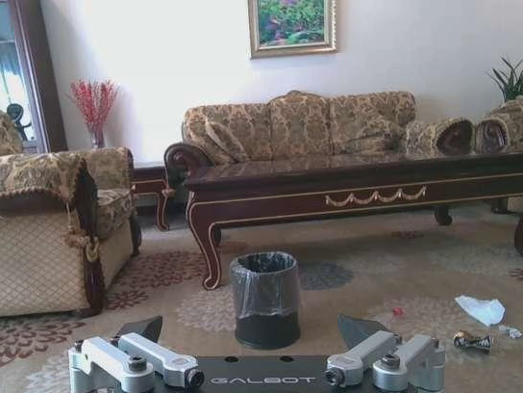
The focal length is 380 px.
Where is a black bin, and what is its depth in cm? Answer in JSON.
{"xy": [264, 278], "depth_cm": 114.7}
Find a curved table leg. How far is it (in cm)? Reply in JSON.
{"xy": [446, 222], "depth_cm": 245.6}
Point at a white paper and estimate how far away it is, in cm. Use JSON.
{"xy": [489, 312], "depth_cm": 126.4}
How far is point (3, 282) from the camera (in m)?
1.48
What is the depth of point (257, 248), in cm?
228.0
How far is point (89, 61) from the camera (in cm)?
338.2
